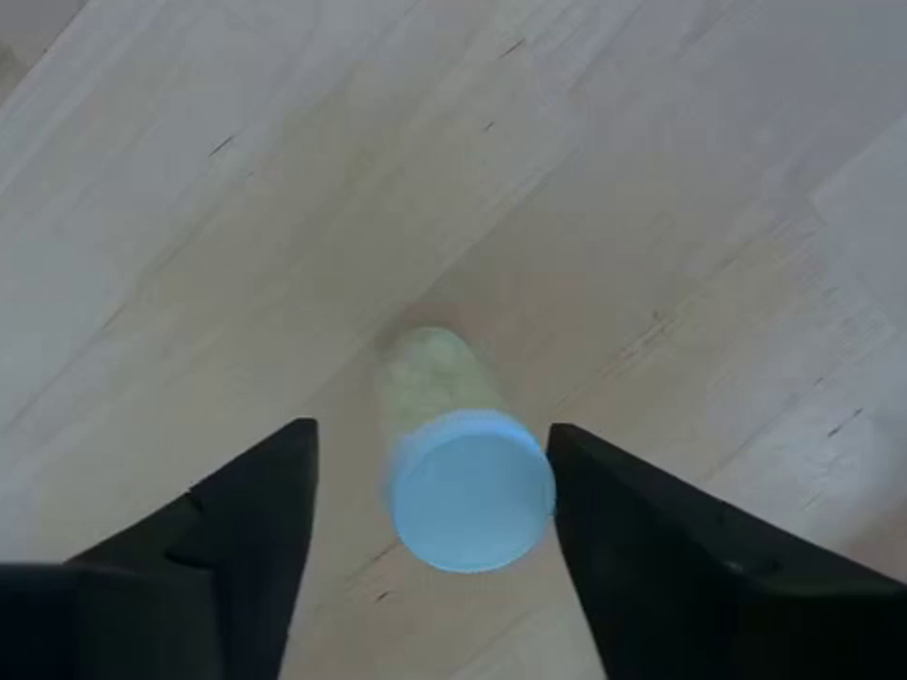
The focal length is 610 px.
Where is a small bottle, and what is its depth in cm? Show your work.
Position in the image: (473, 480)
Edges: (392, 453), (539, 443)
Size in the image = √((539 − 392)² + (453 − 443)²) = 147 px
Actual size ≈ 2.3 cm
Depth = focal length × actual size / size in the image = 610 × 2.3 / 147 = 9.5 cm
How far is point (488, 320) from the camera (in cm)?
15.3
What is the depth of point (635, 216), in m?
0.147
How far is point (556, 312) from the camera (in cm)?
15.3
